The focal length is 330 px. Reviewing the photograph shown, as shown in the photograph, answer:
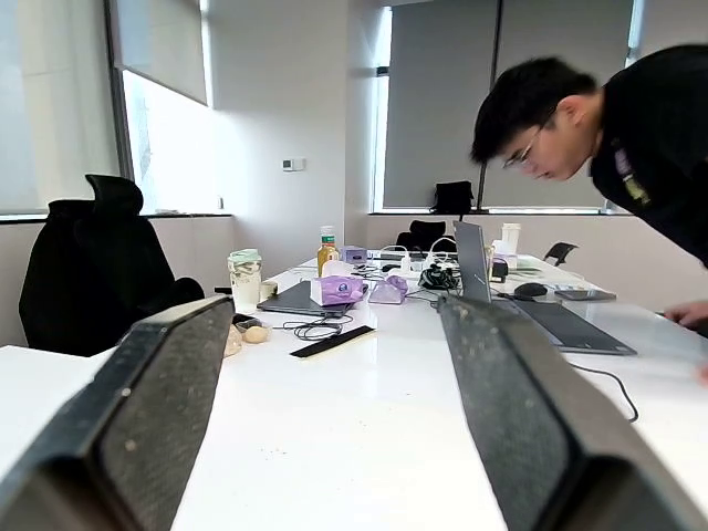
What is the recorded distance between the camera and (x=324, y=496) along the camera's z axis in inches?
12.46

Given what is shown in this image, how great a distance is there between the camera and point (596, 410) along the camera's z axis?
0.054 meters

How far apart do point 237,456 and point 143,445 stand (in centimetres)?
35.1

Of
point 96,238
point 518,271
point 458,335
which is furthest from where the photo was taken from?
point 518,271

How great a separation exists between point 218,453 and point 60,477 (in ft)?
1.221

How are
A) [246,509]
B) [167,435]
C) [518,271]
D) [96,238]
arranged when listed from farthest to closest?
[518,271] → [96,238] → [246,509] → [167,435]

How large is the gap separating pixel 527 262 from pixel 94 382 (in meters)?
1.736

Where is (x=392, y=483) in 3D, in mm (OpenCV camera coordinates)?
(47, 196, 330)

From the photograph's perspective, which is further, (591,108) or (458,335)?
(591,108)

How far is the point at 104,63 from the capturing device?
1631 millimetres

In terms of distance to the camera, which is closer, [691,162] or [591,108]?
[691,162]

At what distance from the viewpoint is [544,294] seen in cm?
101.4

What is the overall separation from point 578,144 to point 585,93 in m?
0.106

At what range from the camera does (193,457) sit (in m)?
0.078

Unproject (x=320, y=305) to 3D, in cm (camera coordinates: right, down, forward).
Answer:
(-6.4, 5.5, 87.0)

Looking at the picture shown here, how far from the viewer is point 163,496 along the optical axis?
0.067m

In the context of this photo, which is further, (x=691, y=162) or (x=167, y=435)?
(x=691, y=162)

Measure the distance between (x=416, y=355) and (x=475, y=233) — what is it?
0.899 feet

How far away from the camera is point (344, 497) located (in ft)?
1.034

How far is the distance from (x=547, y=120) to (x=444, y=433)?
28.58 inches

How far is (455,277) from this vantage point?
1.133m

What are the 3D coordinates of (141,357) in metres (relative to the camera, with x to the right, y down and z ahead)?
(-0.039, 0.014, 0.065)

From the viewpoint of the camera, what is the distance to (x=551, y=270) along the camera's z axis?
4.543 feet
